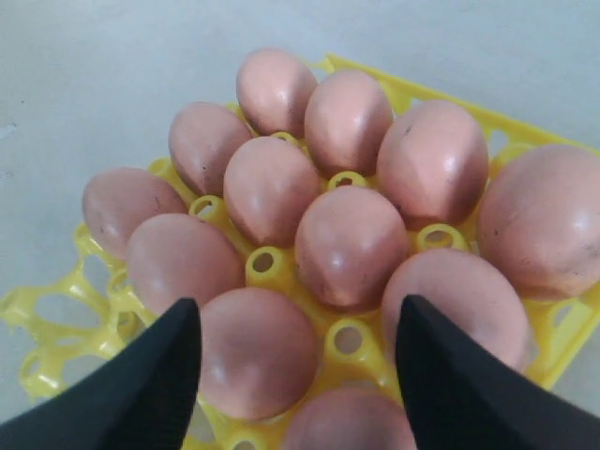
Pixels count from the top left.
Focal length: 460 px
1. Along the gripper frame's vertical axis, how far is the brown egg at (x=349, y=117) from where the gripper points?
3.9 centimeters up
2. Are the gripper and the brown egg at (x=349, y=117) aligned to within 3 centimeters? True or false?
false
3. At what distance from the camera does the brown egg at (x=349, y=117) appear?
19.6 centimeters
